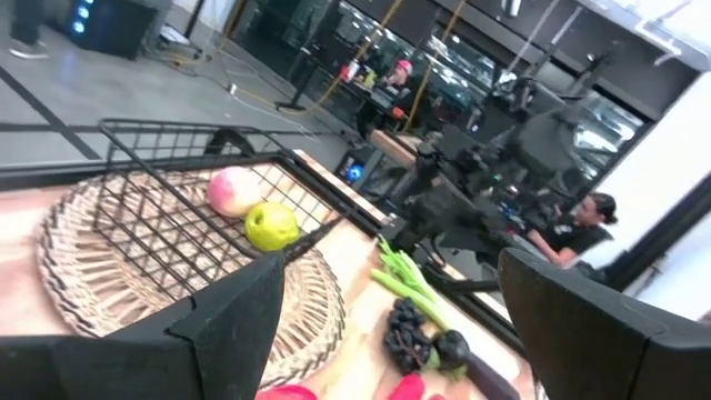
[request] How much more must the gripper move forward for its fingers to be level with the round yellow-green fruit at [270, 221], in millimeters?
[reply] Close to 369 millimeters.
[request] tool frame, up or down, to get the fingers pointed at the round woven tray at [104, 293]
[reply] The gripper should go down.
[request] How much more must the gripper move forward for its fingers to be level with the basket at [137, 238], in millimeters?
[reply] Close to 276 millimeters.
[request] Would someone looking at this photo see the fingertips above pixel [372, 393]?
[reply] Yes.
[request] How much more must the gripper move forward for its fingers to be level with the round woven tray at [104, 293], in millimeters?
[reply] Close to 194 millimeters.
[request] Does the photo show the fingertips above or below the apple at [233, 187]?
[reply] In the photo, the fingertips are below the apple at [233, 187].
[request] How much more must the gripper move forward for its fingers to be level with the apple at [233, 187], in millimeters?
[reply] Close to 394 millimeters.
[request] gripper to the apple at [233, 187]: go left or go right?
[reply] Left, judging by the image.
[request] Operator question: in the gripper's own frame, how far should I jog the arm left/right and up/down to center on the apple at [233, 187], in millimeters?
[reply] The in-plane displacement from the gripper axis to the apple at [233, 187] amounts to 190 millimeters left and 98 millimeters down.
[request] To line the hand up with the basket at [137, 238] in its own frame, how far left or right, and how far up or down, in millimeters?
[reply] It's 267 millimeters left and 123 millimeters down in the gripper's frame.
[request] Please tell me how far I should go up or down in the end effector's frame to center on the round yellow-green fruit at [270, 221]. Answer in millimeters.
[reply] It's 140 millimeters down.
